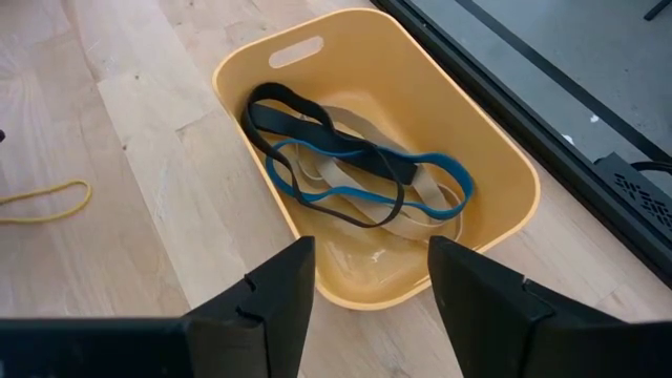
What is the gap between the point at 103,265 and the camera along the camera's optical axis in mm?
252

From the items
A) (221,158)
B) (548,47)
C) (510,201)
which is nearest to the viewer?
(510,201)

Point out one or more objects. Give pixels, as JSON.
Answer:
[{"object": "tan band", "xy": [403, 226]}, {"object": "black band", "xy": [305, 120]}, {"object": "blue band", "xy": [421, 172]}]

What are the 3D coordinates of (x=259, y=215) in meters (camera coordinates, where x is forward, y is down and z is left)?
(0.270, 0.019, 0.062)

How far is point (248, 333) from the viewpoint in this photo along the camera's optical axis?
0.169 ft

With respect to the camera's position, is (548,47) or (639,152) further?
(548,47)

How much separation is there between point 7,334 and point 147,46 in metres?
0.398

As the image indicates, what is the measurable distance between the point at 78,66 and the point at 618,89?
1.839m

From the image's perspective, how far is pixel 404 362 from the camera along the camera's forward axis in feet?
0.729

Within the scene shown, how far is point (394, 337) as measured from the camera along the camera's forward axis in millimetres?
229

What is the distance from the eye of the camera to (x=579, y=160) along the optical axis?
270 millimetres

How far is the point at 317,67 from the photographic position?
284 millimetres

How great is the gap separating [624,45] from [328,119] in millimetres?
1931

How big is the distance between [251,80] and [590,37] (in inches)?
75.45

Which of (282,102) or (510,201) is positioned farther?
(282,102)

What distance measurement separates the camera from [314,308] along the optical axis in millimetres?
238

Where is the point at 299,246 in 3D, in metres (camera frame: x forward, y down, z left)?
(0.097, 0.016, 0.011)

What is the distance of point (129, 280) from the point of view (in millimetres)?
247
